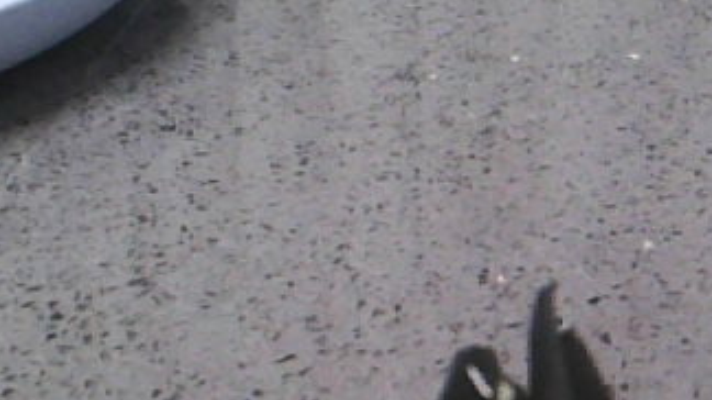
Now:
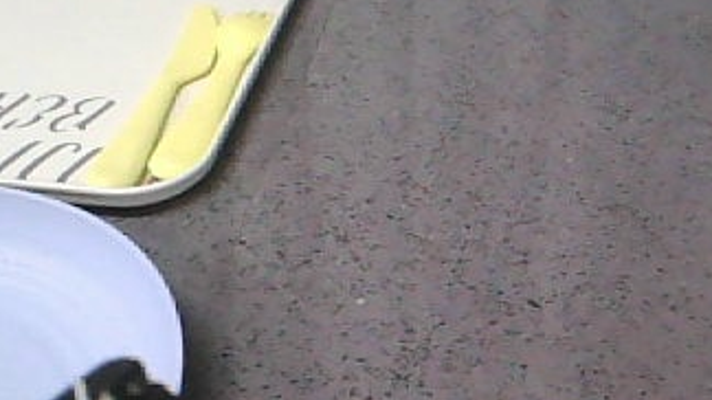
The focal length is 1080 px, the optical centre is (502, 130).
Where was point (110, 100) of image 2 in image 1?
out of view
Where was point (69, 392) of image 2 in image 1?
on the gripper
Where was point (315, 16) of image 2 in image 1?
out of view
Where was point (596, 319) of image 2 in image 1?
out of view
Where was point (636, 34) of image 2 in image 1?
out of view
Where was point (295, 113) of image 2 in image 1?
out of view
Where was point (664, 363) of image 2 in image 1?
out of view
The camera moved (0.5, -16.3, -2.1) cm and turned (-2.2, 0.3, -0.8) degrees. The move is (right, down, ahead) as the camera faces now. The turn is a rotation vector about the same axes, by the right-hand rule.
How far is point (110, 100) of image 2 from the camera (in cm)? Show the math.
In image 1: out of view, so can't triangulate
Depth ≈ 52.3 cm
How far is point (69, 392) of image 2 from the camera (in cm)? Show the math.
In image 1: it moves with the camera, so can't triangulate
Depth ≈ 10.3 cm
